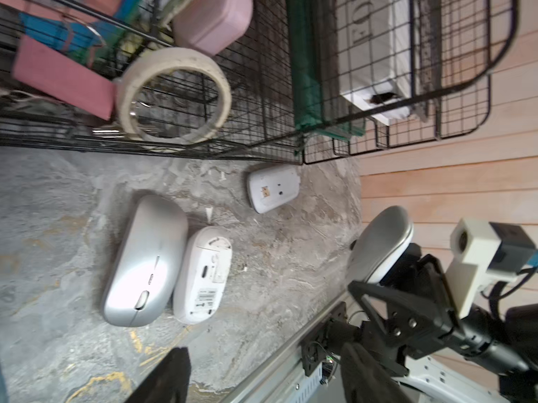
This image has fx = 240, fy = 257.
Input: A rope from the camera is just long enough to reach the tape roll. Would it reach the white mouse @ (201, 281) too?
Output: no
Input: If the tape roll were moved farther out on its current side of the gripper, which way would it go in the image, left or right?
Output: left
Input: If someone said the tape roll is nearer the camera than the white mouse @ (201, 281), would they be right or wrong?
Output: right
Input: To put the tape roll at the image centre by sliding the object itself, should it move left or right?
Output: right
